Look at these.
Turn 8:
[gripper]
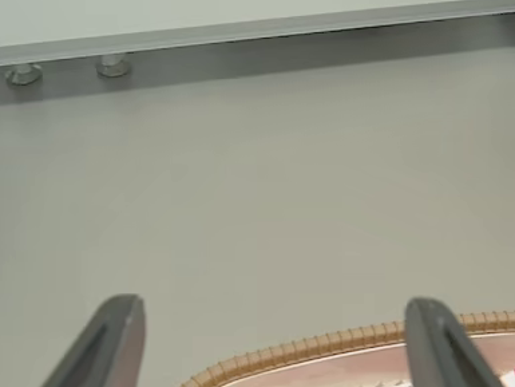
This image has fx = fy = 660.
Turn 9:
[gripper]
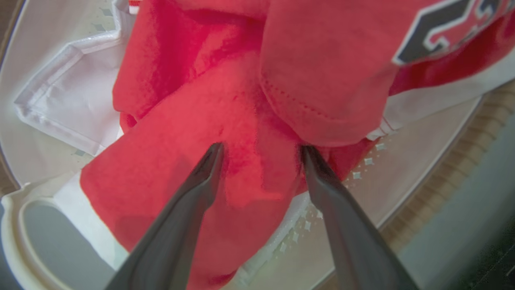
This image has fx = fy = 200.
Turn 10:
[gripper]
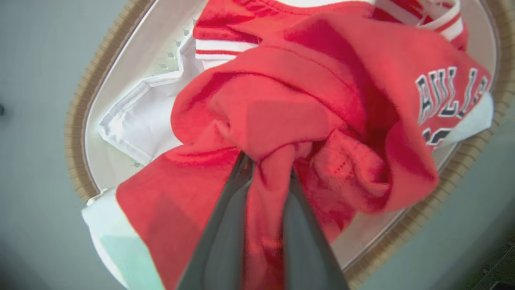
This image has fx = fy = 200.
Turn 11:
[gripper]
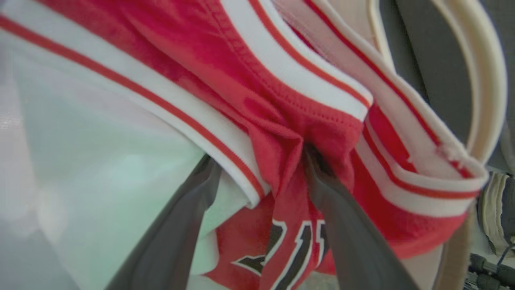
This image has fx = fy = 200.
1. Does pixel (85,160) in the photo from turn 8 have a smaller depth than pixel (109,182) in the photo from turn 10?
no
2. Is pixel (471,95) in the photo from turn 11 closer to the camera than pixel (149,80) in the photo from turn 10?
no
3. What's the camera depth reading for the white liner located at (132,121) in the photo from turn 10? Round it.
approximately 0.17 metres
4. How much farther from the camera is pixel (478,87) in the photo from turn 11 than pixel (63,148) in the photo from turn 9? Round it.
0.09 metres
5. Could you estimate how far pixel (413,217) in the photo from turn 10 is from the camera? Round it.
approximately 0.13 metres
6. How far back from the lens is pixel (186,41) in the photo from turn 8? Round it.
approximately 0.69 metres
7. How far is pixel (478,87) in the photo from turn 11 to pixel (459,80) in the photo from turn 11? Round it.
approximately 0.02 metres
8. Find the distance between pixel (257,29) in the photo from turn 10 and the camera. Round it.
approximately 0.14 metres
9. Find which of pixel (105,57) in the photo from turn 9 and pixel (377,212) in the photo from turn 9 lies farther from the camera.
pixel (105,57) in the photo from turn 9
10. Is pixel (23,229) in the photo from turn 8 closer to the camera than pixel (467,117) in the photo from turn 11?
no
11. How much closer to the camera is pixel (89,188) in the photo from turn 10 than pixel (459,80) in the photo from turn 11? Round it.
0.10 metres
